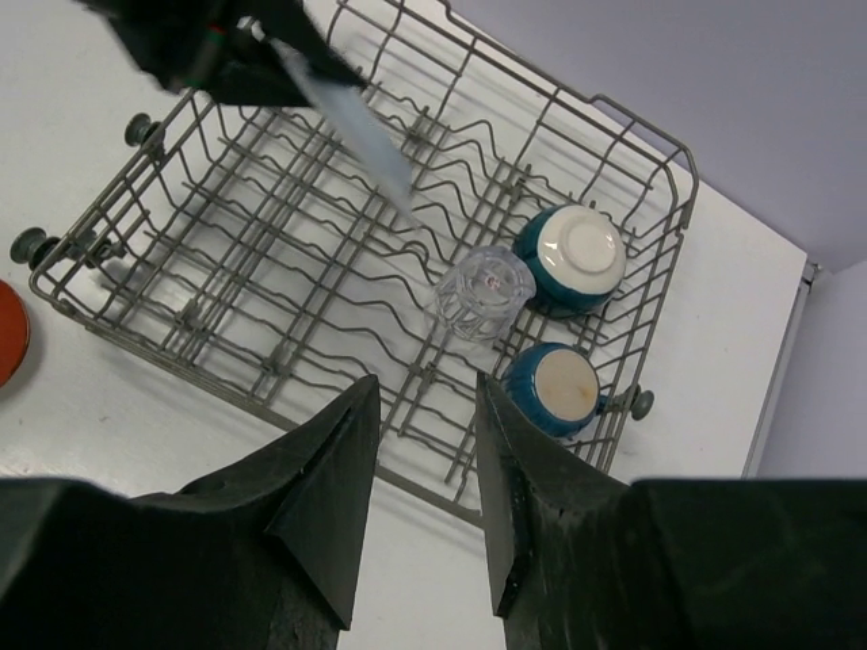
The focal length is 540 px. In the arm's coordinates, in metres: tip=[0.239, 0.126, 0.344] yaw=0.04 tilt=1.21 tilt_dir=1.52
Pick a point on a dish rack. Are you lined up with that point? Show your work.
Dish rack: pixel (241, 257)
Going straight down, the gripper lands at: (349, 463)
Gap right in the image: about -0.109 m
Gap up in the image: about 0.180 m
Image right, in the arm's axes = (cos(yaw), sin(yaw)) = (cos(0.04), sin(0.04)) = (0.999, 0.040)
Image up, in the arm's axes = (-sin(yaw), cos(yaw)) = (-0.040, 0.999)
Move = gap right * image right + gap up * image up = -0.109 * (0.999, 0.040) + 0.180 * (-0.040, 0.999) = (-0.116, 0.175) m
Target = tip + move = (0.239, 0.126) + (-0.116, 0.175) = (0.123, 0.301) m
Length of the move = sqrt((-0.116)^2 + 0.175^2) = 0.210 m
Lined up (within 0.02 m)? 0.210 >= 0.02, so no
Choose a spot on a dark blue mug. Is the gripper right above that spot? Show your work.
Dark blue mug: pixel (571, 244)
Going straight down, the gripper lands at: (349, 463)
Gap right in the image: about 0.188 m
Gap up in the image: about 0.197 m
Image right, in the arm's axes = (cos(yaw), sin(yaw)) = (cos(0.04), sin(0.04)) = (0.999, 0.040)
Image up, in the arm's axes = (-sin(yaw), cos(yaw)) = (-0.040, 0.999)
Move = gap right * image right + gap up * image up = 0.188 * (0.999, 0.040) + 0.197 * (-0.040, 0.999) = (0.180, 0.204) m
Target = tip + move = (0.239, 0.126) + (0.180, 0.204) = (0.419, 0.330) m
Length of the move = sqrt(0.180^2 + 0.204^2) = 0.272 m
Lined up (within 0.02 m)? 0.272 >= 0.02, so no
